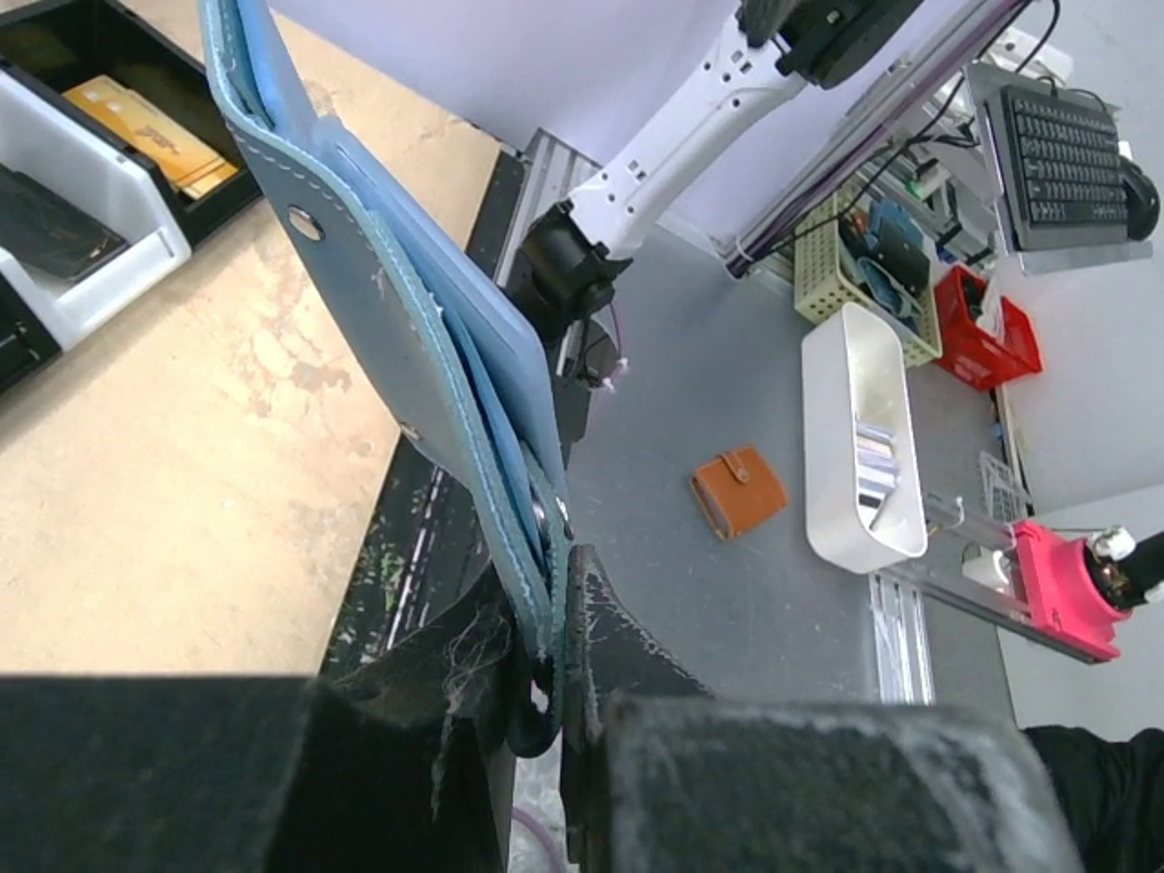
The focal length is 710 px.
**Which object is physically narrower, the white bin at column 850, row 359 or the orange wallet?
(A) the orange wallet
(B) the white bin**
(A)

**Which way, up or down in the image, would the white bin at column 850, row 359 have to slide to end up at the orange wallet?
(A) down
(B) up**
(A)

